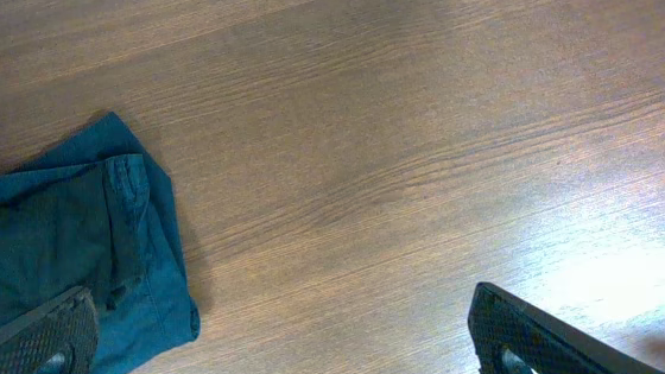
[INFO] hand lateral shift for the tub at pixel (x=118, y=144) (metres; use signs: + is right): not in the image
[INFO] the navy garment at pixel (x=37, y=253) distance from viewpoint (metres): 0.384
